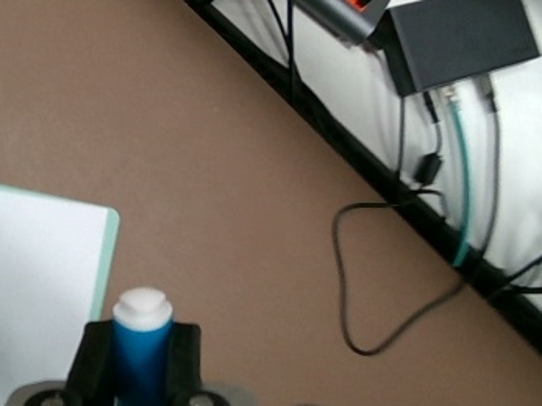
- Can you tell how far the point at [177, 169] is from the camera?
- 51 centimeters
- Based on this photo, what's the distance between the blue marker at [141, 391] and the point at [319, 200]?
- 42 centimeters
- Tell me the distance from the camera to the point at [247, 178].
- 54 centimeters
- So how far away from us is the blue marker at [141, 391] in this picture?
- 15 centimeters
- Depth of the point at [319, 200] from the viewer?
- 56 centimeters
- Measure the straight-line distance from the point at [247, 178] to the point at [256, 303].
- 11 centimeters
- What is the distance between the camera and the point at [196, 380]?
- 13 centimeters
